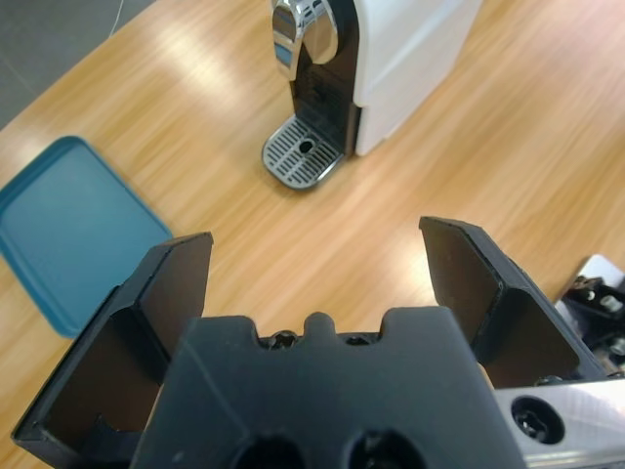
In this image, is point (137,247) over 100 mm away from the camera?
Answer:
yes
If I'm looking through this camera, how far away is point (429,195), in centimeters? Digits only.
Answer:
35.6
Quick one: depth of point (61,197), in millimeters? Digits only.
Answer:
374
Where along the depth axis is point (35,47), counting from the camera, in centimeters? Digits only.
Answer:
139.5
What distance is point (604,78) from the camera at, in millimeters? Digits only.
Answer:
381
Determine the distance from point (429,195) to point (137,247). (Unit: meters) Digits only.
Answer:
0.364
